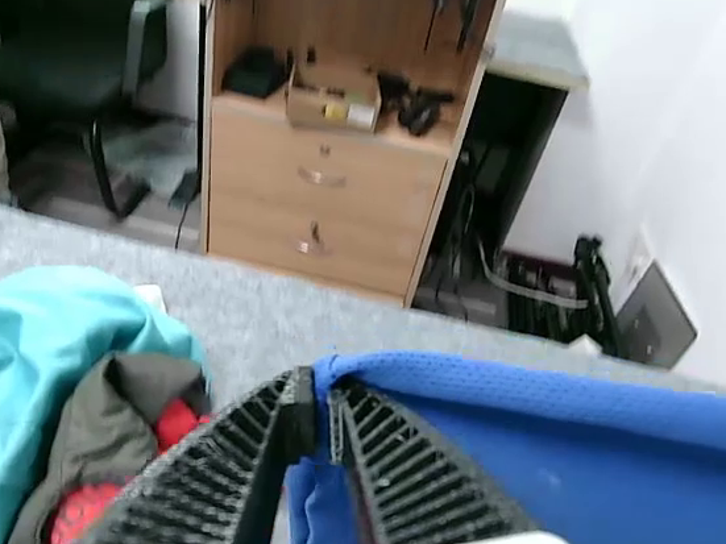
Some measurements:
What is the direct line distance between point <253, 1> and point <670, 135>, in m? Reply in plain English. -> Around 1.0 metres.
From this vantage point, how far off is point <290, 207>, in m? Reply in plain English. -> Point <290, 207> sits about 1.3 metres away.
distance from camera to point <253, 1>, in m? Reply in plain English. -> I'd say 1.3 metres.
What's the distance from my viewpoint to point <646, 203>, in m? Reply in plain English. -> Its depth is about 1.4 metres.
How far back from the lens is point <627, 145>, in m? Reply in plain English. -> Somewhere near 1.5 metres.
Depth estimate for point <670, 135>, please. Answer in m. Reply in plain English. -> Depth: 1.4 metres.
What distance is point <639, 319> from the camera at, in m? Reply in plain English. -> The camera is 1.4 metres from point <639, 319>.
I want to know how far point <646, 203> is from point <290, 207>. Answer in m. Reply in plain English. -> Around 0.8 metres.
